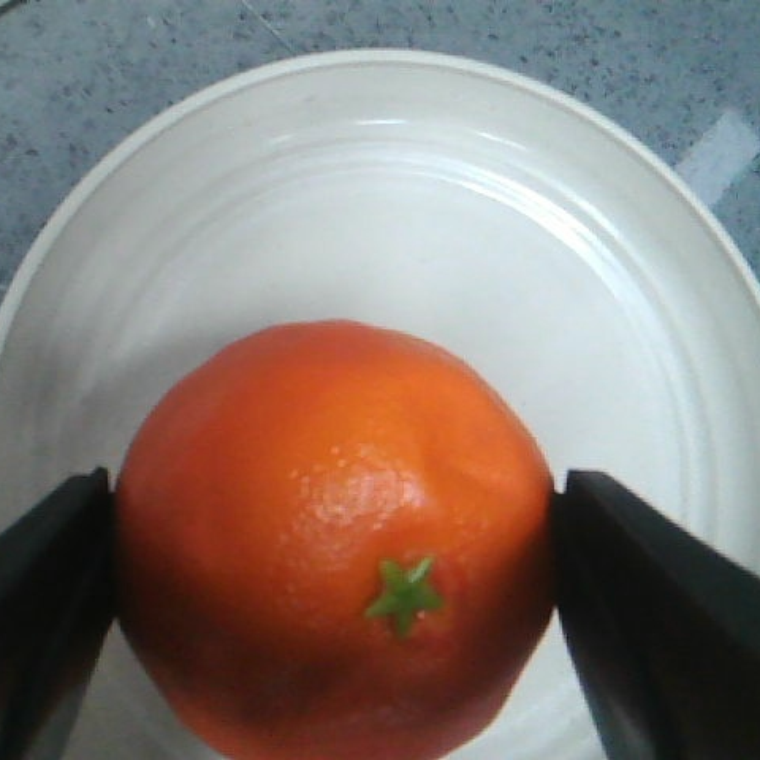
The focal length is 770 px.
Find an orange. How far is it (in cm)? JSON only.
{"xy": [333, 553], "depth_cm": 9.1}
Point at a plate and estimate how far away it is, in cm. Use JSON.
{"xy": [433, 197], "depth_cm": 21.1}
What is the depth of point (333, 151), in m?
0.200
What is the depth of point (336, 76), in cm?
18.9
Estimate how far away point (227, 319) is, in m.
0.196
